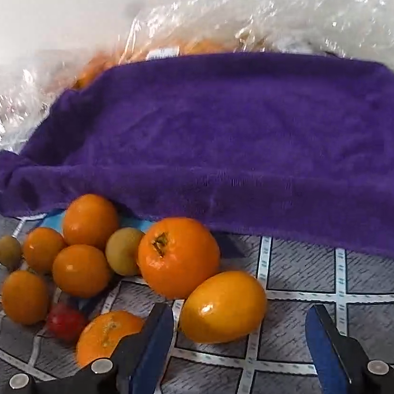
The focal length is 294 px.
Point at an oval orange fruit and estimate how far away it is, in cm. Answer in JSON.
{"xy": [223, 314], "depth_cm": 12.2}
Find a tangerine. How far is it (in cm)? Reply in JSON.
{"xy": [107, 335], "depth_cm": 11.5}
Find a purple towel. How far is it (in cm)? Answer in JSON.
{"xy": [232, 141], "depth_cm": 22.5}
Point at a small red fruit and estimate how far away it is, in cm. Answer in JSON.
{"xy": [66, 322], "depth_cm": 13.4}
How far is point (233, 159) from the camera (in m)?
0.211
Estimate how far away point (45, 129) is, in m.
0.223
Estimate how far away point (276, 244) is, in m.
0.167
